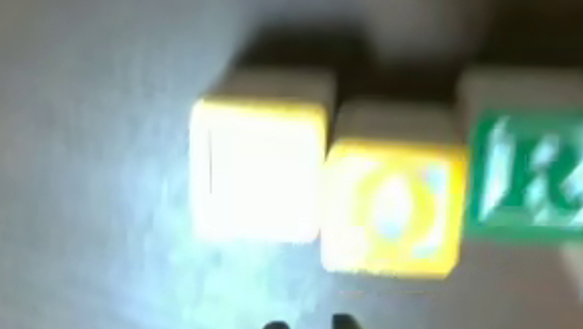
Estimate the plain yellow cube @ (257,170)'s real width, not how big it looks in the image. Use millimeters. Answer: Maybe 29 mm.
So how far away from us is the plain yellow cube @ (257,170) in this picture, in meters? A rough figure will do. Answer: 0.14 m, roughly.
